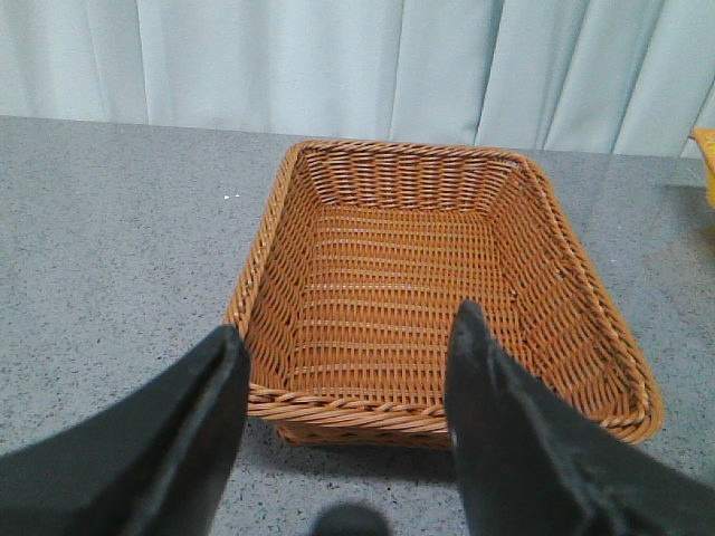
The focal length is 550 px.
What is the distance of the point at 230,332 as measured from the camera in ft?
0.353

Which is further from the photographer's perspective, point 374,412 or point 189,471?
point 374,412

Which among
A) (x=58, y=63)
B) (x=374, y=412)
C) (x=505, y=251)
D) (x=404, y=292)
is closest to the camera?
(x=374, y=412)

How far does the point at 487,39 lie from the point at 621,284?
336 millimetres

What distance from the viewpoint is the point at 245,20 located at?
0.646 metres

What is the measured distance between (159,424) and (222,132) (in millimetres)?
677

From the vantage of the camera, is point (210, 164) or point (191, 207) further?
point (210, 164)

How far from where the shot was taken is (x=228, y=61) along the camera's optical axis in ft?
2.206

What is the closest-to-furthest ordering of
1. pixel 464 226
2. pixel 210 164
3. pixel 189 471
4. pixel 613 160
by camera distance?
pixel 189 471, pixel 464 226, pixel 210 164, pixel 613 160

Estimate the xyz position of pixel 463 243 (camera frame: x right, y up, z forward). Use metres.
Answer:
(0.097, -0.001, 0.505)

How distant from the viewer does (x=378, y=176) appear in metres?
0.547

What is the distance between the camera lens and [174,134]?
698 mm

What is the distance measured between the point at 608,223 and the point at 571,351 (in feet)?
0.877

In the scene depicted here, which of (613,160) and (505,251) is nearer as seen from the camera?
(505,251)

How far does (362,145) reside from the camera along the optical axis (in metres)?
0.541

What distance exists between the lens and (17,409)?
0.339m

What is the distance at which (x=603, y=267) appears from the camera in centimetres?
50.9

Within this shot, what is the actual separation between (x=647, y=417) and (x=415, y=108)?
0.502 m

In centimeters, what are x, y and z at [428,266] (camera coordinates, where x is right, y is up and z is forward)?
(6.0, -2.0, 47.2)

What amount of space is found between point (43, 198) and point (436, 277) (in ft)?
1.297

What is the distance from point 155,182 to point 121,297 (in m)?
0.193

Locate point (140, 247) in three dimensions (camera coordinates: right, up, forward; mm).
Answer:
(-193, -4, 488)

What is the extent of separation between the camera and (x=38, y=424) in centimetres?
33.1
